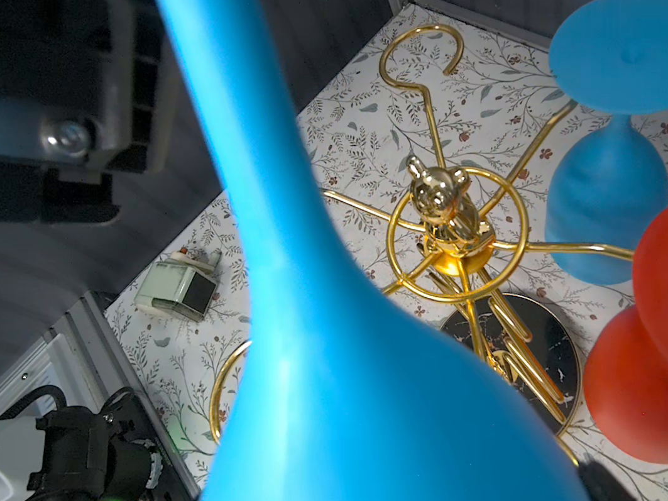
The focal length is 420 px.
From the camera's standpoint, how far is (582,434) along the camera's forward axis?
0.36 metres

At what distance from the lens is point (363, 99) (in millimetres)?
694

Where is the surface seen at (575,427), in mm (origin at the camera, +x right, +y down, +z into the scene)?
(231, 159, 370)

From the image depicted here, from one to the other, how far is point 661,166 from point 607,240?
0.05m

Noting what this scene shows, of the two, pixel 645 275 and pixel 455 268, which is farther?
pixel 455 268

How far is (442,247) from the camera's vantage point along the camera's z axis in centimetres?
18.5

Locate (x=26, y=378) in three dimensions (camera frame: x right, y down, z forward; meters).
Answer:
(-0.443, 0.177, 0.735)

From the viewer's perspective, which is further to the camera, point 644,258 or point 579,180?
point 579,180

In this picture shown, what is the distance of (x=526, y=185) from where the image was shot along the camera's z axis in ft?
1.64

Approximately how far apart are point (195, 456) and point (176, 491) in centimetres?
3.7

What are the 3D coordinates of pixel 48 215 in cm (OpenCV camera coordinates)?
(-6.6, -0.8, 11.6)

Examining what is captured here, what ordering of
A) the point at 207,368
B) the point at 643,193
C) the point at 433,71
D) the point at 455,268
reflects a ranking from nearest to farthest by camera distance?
the point at 455,268 → the point at 643,193 → the point at 207,368 → the point at 433,71

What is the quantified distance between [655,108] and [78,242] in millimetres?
755

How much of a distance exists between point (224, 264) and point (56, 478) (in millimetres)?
297

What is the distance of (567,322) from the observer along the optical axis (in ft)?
1.35

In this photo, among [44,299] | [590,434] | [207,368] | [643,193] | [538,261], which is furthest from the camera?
[44,299]

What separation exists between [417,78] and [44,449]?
618 mm

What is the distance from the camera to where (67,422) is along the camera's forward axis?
0.46 metres

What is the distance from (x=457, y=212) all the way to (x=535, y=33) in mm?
623

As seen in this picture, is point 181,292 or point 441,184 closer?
point 441,184

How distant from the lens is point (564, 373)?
375 millimetres

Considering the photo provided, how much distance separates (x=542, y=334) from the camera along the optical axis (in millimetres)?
400

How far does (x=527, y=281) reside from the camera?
449mm
